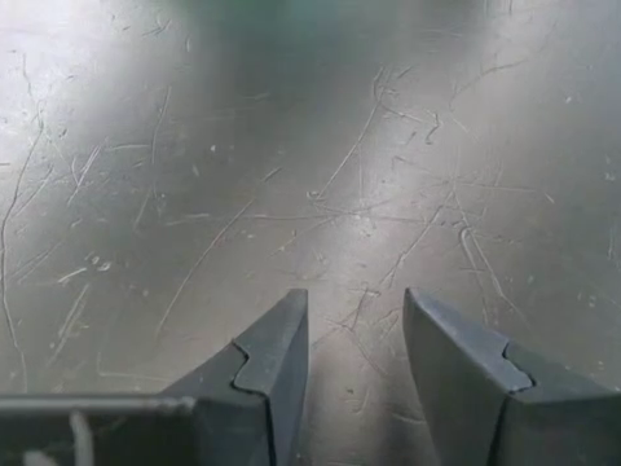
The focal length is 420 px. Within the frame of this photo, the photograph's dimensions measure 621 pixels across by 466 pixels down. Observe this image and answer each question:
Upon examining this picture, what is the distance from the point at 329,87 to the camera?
0.649 ft

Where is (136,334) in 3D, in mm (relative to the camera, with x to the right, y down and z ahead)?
(-59, 35, 143)

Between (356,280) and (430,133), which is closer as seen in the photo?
(356,280)

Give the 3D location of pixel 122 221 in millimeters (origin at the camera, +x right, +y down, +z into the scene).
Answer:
(-74, -4, 166)

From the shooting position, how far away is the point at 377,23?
221 mm

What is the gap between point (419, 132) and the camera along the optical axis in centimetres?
18.1

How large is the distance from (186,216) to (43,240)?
2.21 inches

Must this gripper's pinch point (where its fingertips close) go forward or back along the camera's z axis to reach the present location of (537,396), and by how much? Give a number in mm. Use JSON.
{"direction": "back", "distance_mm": 54}

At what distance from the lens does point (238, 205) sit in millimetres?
167

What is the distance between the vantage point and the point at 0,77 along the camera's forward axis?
0.708ft

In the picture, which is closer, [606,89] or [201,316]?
[201,316]

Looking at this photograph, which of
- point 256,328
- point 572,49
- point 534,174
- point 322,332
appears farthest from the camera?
point 572,49

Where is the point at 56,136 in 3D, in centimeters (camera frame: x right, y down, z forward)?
(-11.6, -4.4, 19.2)

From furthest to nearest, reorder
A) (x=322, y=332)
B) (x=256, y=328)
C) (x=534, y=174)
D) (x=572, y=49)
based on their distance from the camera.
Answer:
(x=572, y=49)
(x=534, y=174)
(x=322, y=332)
(x=256, y=328)

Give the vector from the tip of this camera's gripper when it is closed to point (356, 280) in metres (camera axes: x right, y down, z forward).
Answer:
(0.004, -0.003, 0.039)

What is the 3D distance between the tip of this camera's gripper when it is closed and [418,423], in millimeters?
44

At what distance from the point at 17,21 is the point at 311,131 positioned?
19.1 cm

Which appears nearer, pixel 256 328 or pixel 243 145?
pixel 256 328

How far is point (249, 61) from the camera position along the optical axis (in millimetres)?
211

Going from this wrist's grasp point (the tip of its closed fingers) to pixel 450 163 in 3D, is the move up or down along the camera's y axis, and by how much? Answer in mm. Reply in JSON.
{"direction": "up", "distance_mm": 49}

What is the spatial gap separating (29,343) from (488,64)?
8.87 inches

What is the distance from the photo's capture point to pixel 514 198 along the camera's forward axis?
16.1 cm

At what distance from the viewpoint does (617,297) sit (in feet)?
0.456

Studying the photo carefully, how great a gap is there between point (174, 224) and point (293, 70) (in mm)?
97

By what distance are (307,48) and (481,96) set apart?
0.089 m

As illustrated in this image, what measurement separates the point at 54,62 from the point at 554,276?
0.830 feet

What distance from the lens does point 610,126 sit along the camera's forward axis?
17.7 cm
